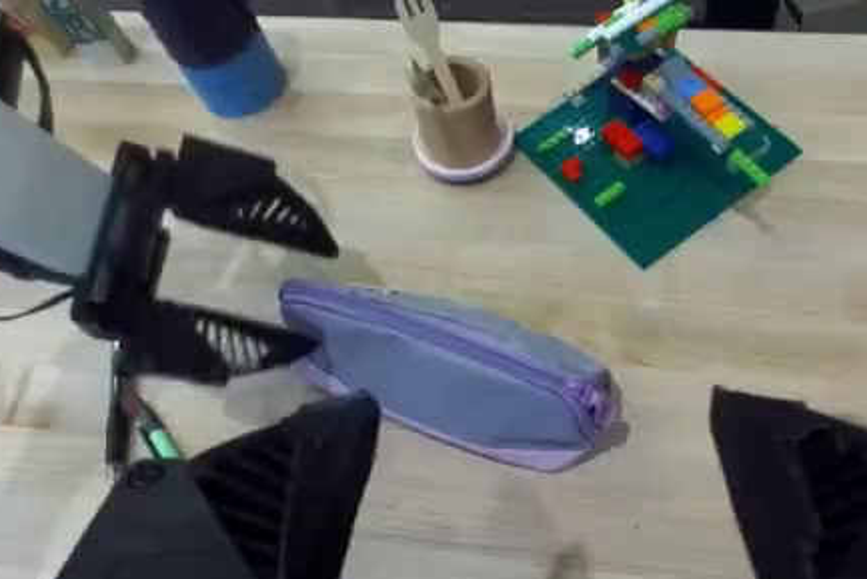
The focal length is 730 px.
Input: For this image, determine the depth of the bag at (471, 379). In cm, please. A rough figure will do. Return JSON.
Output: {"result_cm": 41}
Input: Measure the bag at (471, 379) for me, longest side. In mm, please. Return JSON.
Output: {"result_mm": 210}
